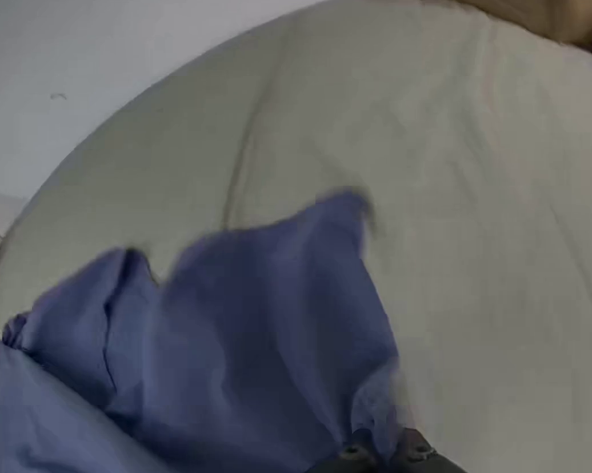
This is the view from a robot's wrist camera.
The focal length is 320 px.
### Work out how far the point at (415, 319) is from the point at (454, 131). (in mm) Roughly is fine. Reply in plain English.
The 3D distance between the point at (415, 319) and the point at (454, 131) comes to 147 mm.

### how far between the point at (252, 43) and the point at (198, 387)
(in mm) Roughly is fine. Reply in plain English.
The distance of the point at (252, 43) from the point at (198, 387) is about 620 mm.

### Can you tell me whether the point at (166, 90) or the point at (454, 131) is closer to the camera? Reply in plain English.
The nearer to the camera, of the point at (166, 90) and the point at (454, 131), is the point at (454, 131).

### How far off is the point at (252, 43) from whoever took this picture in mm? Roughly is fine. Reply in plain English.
The camera sees the point at (252, 43) at a depth of 586 mm.

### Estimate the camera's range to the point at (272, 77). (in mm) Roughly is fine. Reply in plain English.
The depth of the point at (272, 77) is 396 mm.

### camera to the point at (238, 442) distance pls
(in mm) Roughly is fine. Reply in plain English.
The camera sees the point at (238, 442) at a depth of 151 mm.

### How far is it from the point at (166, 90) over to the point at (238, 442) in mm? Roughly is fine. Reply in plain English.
The direct distance between the point at (166, 90) and the point at (238, 442) works out to 680 mm.

